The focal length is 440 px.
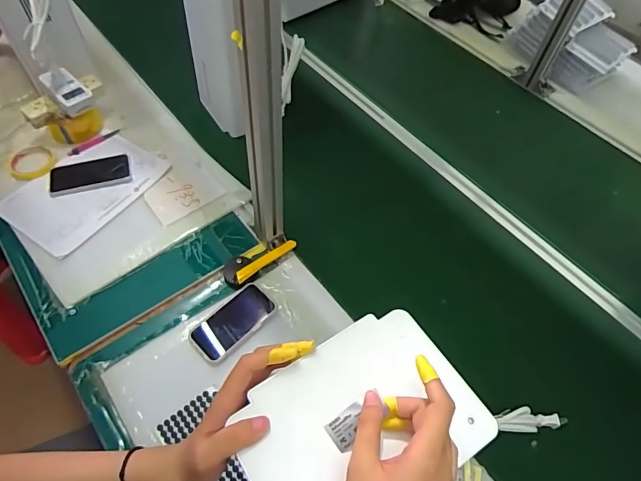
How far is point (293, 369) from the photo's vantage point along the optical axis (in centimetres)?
38.7

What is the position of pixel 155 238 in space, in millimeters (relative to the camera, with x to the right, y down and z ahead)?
(-323, -4, 860)

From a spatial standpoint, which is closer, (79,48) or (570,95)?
(79,48)

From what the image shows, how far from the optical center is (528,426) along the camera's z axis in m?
0.69

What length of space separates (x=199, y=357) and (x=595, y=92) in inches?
48.56

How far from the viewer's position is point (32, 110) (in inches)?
36.96

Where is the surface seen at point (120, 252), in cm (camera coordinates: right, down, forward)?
(-38.1, 2.3, 83.7)

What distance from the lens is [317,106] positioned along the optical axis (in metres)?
1.06

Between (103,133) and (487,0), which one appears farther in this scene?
(487,0)

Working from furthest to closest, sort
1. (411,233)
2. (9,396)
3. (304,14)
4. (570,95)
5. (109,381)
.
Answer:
1. (9,396)
2. (304,14)
3. (570,95)
4. (411,233)
5. (109,381)

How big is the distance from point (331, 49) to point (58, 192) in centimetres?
86.5

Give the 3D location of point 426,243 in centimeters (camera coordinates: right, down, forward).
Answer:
(23.1, 0.6, 95.7)

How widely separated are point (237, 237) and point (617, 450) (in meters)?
0.78

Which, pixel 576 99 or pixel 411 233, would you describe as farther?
pixel 576 99

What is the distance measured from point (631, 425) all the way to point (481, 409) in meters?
0.59

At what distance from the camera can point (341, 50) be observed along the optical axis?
1.34m

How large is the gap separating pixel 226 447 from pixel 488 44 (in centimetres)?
137.6

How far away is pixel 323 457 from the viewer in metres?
0.36

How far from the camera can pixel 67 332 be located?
2.474 ft

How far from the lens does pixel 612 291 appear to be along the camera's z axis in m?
0.90

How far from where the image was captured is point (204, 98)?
40.95 inches

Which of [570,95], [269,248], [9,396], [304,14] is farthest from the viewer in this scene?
[9,396]

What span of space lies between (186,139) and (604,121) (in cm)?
107.5
